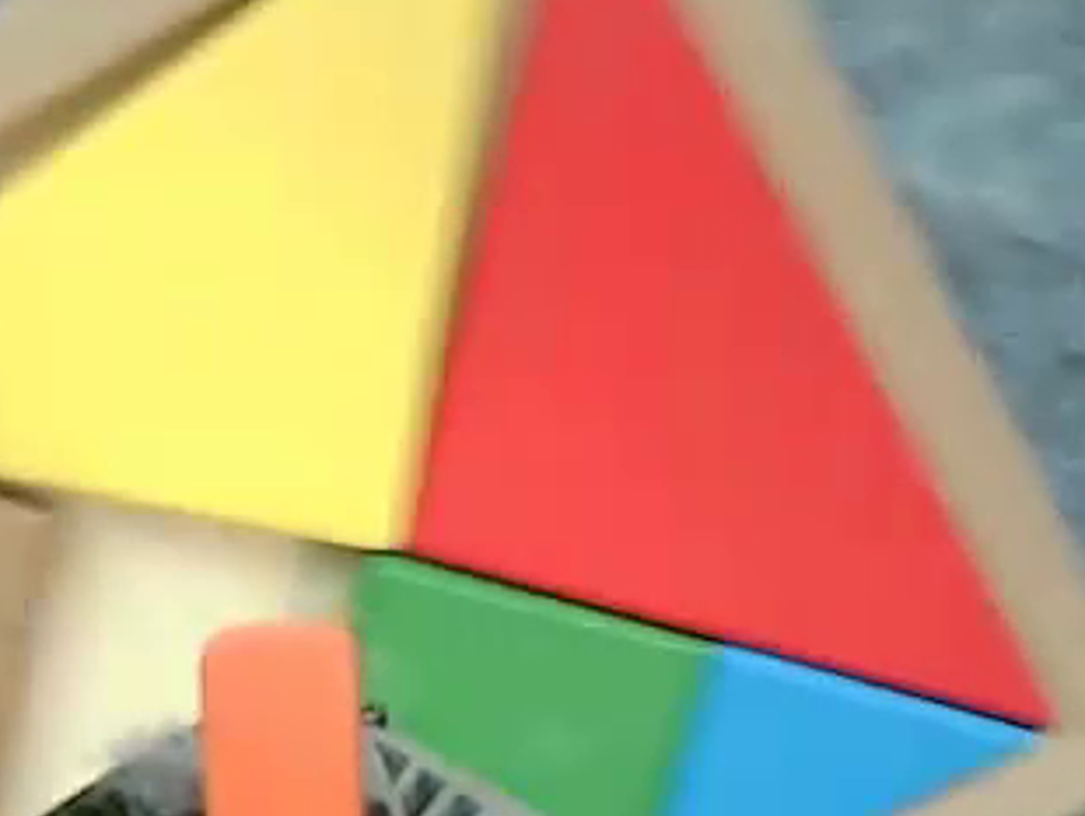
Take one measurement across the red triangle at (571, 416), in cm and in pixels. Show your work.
Physical size: about 4.3 cm
Endpoints: (422, 496), (821, 284)
Apparent size = sqrt((821 - 422)^2 + (496 - 284)^2) = 452 px
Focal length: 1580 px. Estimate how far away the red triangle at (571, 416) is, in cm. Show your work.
Depth = focal length * physical size / apparent size = 1580 * 4.3 / 452 = 15.0 cm
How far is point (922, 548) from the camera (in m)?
0.155
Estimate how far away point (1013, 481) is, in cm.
15.4
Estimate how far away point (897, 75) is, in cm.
15.6
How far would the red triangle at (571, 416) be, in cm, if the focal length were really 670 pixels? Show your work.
Depth = focal length * physical size / apparent size = 670 * 4.3 / 452 = 6.4 cm
